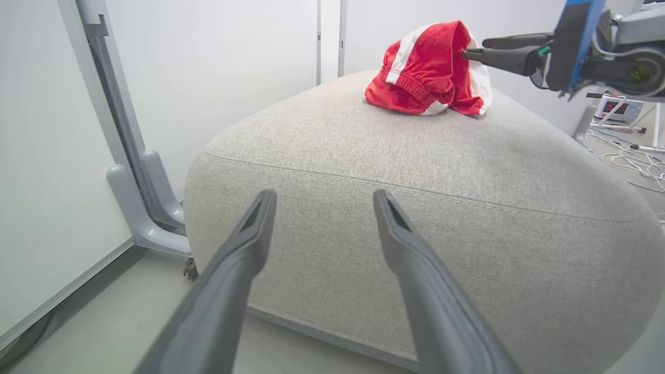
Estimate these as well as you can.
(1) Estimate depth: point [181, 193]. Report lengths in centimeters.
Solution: 65cm
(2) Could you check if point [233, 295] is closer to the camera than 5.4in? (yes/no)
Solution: yes
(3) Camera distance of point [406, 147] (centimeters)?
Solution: 28cm
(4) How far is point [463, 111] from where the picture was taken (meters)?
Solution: 0.35m
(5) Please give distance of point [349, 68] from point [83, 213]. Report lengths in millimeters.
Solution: 1280mm
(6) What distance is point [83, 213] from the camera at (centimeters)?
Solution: 44cm
